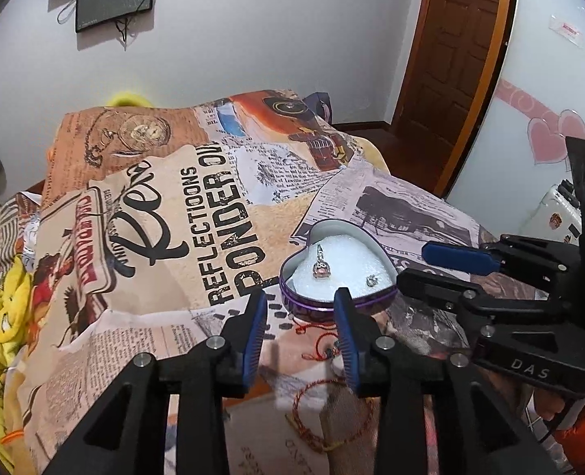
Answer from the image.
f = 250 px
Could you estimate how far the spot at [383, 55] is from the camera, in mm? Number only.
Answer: 1497
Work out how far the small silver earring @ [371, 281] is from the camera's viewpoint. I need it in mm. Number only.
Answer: 205
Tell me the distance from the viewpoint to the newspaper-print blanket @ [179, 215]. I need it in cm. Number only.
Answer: 28.0
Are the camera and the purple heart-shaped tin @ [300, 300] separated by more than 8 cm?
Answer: yes
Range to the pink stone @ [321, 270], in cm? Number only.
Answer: 21.1
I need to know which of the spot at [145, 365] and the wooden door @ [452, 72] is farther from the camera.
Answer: wooden door @ [452, 72]
